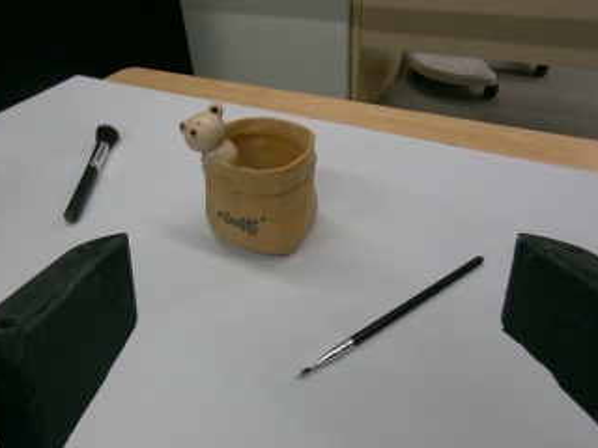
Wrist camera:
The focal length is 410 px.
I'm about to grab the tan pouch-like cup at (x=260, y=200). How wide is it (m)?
0.073 m

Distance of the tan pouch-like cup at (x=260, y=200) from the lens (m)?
0.263 m

